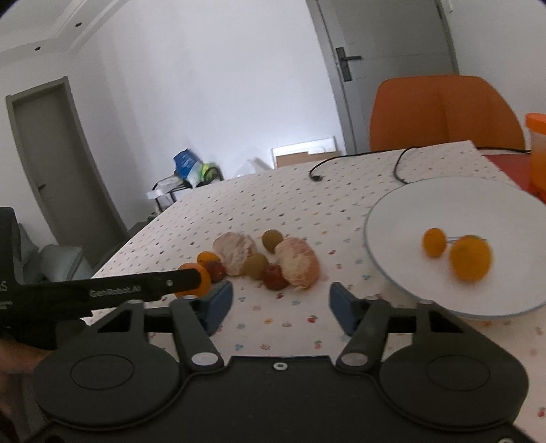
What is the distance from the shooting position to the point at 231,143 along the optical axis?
184.7 cm

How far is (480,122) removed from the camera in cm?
50.1

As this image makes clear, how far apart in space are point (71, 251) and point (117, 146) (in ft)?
4.492

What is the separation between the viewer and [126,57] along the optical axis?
5.219 ft

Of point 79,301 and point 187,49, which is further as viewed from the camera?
point 187,49

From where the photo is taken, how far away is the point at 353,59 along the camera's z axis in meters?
1.300

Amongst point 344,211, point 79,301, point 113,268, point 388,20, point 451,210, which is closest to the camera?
point 79,301

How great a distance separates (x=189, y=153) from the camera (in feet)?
6.289

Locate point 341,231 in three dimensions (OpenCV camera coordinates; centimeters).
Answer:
(6.9, 0.7, 28.7)

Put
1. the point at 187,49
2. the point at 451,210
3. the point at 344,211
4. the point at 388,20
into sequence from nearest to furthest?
1. the point at 451,210
2. the point at 344,211
3. the point at 388,20
4. the point at 187,49

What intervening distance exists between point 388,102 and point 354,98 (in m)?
1.003

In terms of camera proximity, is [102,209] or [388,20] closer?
[388,20]

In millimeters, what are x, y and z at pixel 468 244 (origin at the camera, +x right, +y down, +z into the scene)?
(144, 15, 157)

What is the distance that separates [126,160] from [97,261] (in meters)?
1.091

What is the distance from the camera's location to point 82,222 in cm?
198.0

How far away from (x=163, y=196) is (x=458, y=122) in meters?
2.177

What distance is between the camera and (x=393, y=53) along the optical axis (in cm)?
120.2

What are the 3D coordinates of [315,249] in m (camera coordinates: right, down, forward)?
(0.037, 0.026, 0.274)

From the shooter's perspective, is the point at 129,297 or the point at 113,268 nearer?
the point at 129,297

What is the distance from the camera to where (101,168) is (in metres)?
2.293

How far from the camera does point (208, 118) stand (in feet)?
5.825

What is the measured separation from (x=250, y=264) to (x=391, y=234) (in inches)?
5.50

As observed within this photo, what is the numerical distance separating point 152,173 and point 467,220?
2.477m
